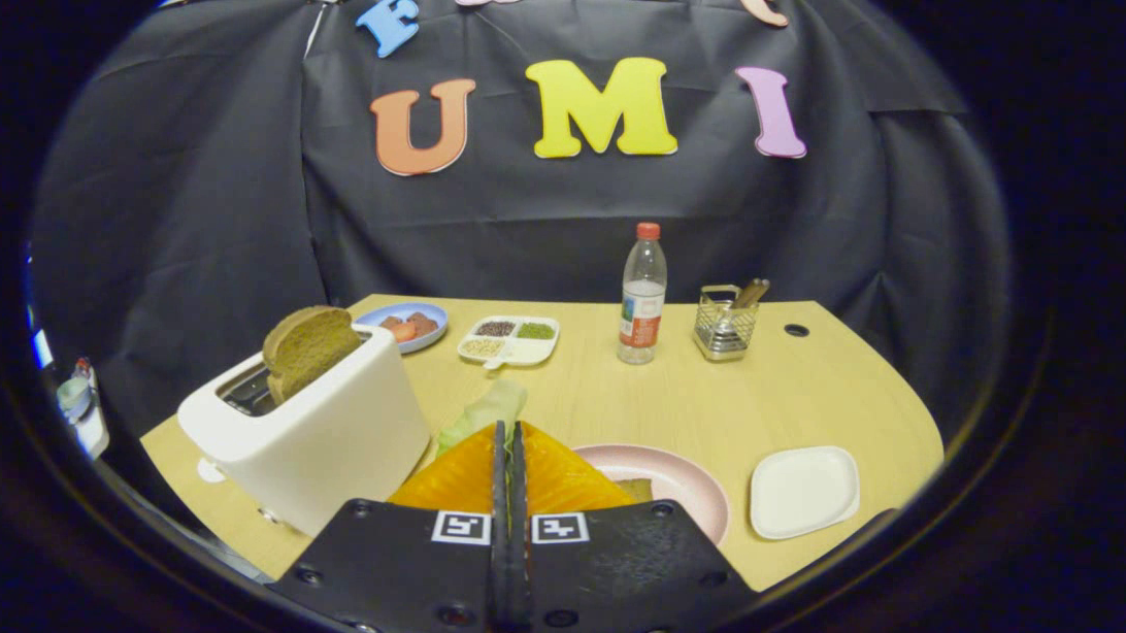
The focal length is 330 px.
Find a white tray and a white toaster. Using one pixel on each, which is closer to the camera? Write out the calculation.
White tray: at (525, 351), depth ~ 52.1 cm
White toaster: at (328, 451), depth ~ 16.8 cm
Depths: 16.8 < 52.1
Closer to the camera: white toaster
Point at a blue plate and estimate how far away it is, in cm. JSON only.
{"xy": [401, 309], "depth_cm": 68.1}
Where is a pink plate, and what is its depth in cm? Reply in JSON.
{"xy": [685, 485], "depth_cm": 22.0}
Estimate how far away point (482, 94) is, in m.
0.74
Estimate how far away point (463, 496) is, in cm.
7.8
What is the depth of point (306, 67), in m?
0.70
